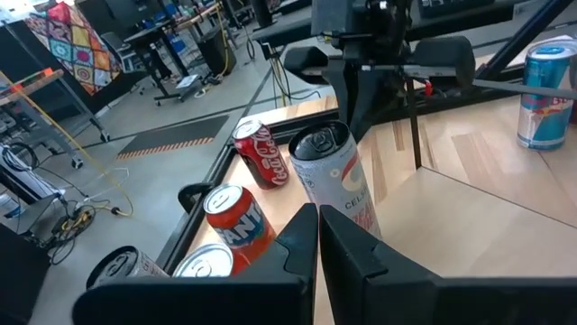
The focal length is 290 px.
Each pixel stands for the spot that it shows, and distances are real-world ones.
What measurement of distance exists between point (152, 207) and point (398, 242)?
2.30 meters

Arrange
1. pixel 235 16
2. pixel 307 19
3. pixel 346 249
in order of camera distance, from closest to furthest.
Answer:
pixel 346 249, pixel 307 19, pixel 235 16

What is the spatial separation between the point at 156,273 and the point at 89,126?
501.7cm

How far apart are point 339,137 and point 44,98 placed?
4.85m

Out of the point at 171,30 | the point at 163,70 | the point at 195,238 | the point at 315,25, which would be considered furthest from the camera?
the point at 163,70

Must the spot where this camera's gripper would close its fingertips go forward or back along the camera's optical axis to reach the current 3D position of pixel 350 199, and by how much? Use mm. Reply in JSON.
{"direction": "forward", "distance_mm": 145}

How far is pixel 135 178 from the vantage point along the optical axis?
9.084 ft

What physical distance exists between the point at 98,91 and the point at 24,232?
310.8 cm

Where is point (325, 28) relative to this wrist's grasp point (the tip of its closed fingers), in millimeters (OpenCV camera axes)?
(19, -135, 138)

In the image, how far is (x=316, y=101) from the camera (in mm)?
743

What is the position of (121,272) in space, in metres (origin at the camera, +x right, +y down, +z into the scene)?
(-0.165, 0.104, 0.281)

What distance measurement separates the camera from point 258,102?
3.15 m

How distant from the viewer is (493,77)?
49.4 cm

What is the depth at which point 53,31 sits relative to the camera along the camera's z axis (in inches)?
172.33

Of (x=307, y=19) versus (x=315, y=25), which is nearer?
(x=315, y=25)

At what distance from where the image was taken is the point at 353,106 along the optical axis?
0.30 metres

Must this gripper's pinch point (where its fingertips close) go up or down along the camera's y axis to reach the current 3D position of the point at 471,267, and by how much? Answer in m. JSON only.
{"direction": "down", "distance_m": 0.078}

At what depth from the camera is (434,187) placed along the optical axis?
1.182ft

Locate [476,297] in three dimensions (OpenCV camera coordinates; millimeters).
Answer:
(22, 16, 35)

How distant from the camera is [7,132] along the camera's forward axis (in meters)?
3.34

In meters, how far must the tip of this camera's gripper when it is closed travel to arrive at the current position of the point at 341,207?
0.15

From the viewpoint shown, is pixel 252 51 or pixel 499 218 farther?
pixel 252 51

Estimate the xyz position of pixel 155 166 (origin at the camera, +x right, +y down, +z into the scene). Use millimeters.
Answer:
(-1305, 13, 2803)

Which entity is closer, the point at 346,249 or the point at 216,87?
the point at 346,249

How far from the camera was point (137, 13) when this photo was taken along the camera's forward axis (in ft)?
11.68

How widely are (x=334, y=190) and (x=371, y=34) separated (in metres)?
0.15

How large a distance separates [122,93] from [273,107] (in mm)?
3598
